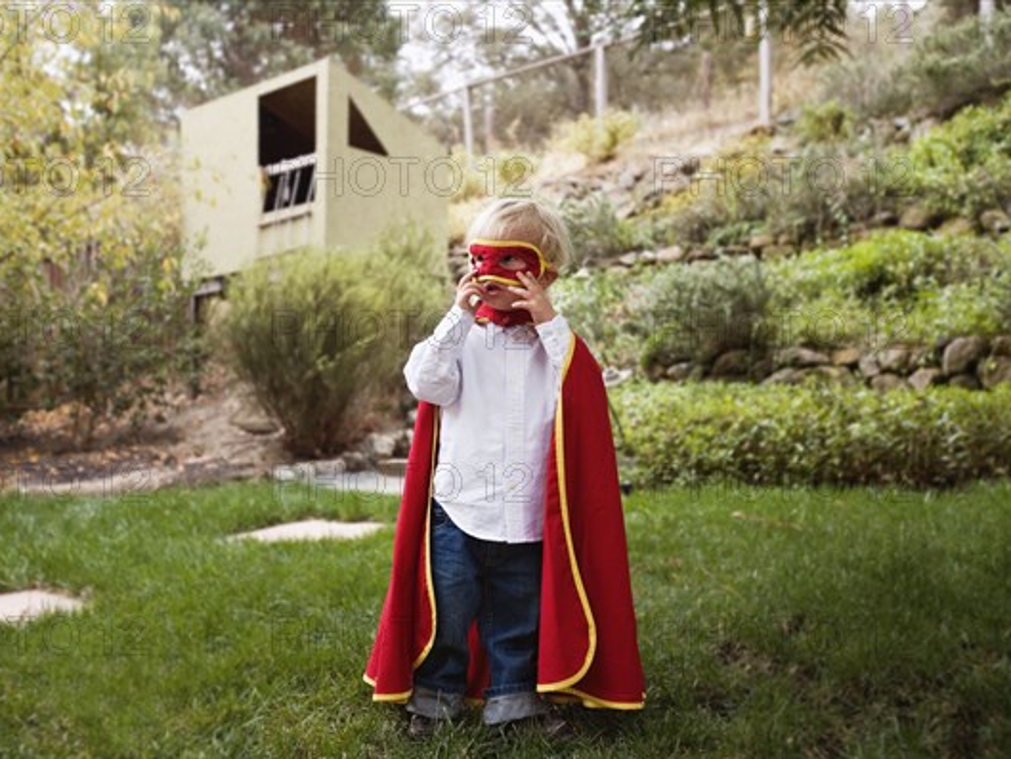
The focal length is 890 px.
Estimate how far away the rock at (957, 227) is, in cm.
843.0
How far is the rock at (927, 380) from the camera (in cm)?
651.2
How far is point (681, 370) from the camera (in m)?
7.71
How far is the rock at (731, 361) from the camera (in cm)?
752.0
